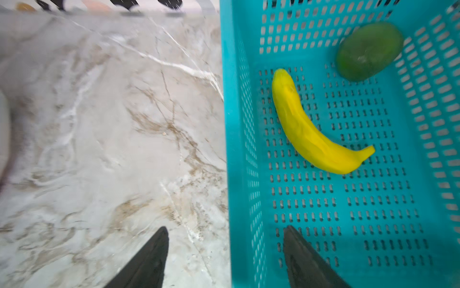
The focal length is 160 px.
Operator: How much reach is still needed along the approach axis to get level with the long yellow toy banana at (306, 132)?
A) 24.4 centimeters B) 53.6 centimeters C) 5.1 centimeters D) 11.1 centimeters
Robot: D) 11.1 centimeters
Operator: Which way and how far, horizontally and vertically, to line the fingers up with the long yellow toy banana at (306, 132)?
A) 9.6 centimeters to the left, then 1.2 centimeters up B) 9.6 centimeters to the right, then 1.2 centimeters up
Robot: B) 9.6 centimeters to the right, then 1.2 centimeters up
Operator: how far forward along the tool axis is the teal plastic basket at (229, 125) relative to the finger tips
A) 9.2 centimeters B) 14.6 centimeters C) 23.2 centimeters D) 5.8 centimeters
Robot: D) 5.8 centimeters
Operator: How far is the dark green oval fruit at (368, 52) beyond where the jaws currently end, along the gripper axis?
A) 7.1 centimeters B) 14.8 centimeters C) 3.4 centimeters D) 30.9 centimeters
Robot: B) 14.8 centimeters
Operator: Verify: TCP axis passes within 3 centimeters of the teal plastic basket at (229, 125).
A) Yes B) No
Robot: B) No
Operator: What is the up/down distance the TCP must travel in the tool frame to align with the dark green oval fruit at (368, 52)?
A) 9.1 centimeters down B) 9.1 centimeters up
Robot: B) 9.1 centimeters up
